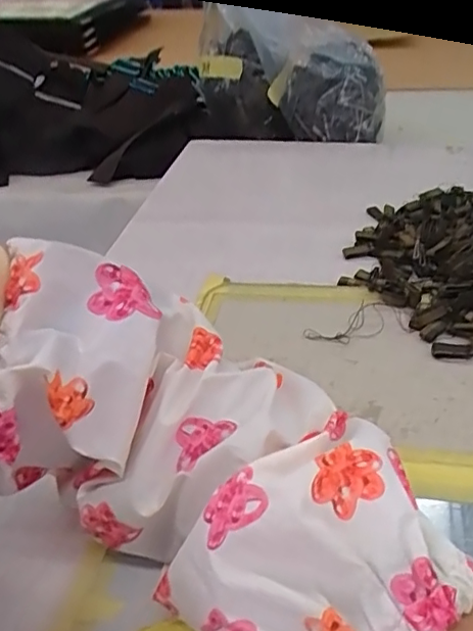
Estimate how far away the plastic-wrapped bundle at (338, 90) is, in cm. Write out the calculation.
Endpoints: (277, 103), (385, 103)
True size ≈ 13.3 cm
Apparent size = 385 − 277 = 108 px
Focal length ≈ 570 px
Depth = focal length × true size ÷ apparent size = 570 × 13.3 ÷ 108 = 70.2 cm
